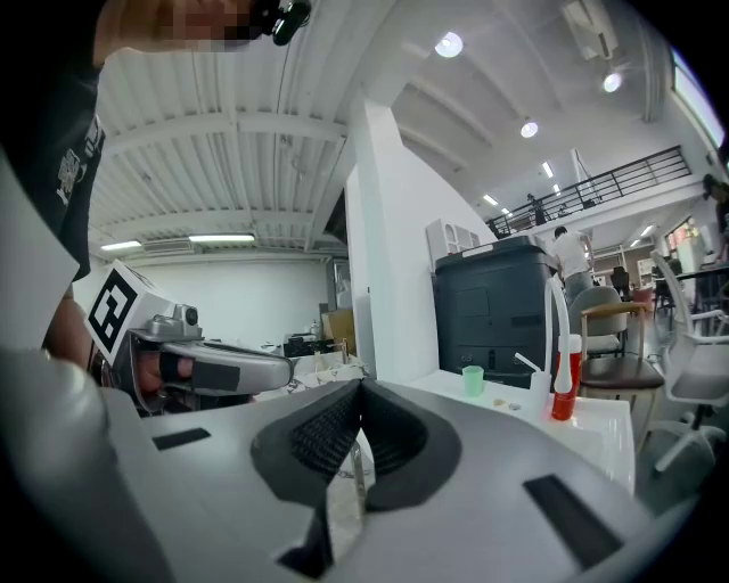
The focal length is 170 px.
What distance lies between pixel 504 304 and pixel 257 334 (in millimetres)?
4101

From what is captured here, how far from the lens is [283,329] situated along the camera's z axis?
3.583 m

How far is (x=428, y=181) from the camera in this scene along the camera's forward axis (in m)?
2.490

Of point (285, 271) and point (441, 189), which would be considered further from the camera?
point (285, 271)

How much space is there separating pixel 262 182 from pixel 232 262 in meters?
2.296

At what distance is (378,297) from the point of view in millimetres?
805

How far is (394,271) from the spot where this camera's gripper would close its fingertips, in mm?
642

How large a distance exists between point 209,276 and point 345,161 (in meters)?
3.746

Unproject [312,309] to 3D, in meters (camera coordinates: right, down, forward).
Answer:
(-1.215, 0.384, 3.899)

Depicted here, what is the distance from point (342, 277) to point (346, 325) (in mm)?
989

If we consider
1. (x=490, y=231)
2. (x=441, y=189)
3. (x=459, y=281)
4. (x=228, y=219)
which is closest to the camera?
(x=459, y=281)

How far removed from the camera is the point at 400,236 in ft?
2.496

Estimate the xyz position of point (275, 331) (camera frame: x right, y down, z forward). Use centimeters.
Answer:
(-198.5, 86.8, 351.2)

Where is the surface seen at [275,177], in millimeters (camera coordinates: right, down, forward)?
(-1164, -1500, 1840)

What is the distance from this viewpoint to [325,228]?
304.0 centimetres

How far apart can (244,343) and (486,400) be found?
417.6cm

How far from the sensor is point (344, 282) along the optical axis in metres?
2.566

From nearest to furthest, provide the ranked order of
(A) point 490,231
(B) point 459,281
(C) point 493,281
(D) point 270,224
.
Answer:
(C) point 493,281 → (B) point 459,281 → (D) point 270,224 → (A) point 490,231

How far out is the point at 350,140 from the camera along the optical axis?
49.71 inches

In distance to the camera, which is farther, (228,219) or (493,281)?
(228,219)

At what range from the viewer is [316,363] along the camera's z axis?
45.47 inches

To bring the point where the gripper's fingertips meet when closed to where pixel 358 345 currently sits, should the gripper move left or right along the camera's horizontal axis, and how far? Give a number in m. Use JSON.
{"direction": "left", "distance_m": 0.059}

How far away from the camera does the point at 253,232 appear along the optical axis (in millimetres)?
2589

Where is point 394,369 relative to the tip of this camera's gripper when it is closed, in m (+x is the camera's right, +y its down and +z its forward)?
(0.136, 0.281, 0.600)

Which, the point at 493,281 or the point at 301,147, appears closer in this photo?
the point at 493,281

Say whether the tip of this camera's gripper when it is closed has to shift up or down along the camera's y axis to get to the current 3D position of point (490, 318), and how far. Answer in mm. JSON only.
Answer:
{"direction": "down", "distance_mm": 55}

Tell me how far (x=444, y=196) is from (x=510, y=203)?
4.048m
